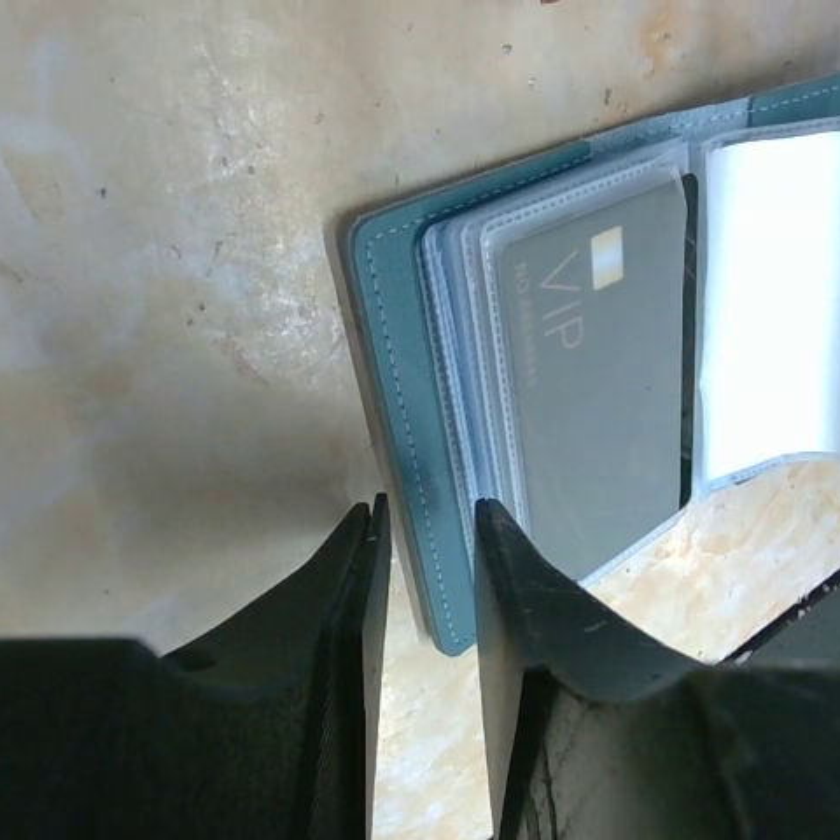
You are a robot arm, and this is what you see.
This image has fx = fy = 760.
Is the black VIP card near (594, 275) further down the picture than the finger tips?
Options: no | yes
no

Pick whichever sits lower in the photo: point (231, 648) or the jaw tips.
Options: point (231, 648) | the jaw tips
point (231, 648)

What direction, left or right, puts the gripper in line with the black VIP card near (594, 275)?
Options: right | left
right

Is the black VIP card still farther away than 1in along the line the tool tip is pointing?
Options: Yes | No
Yes

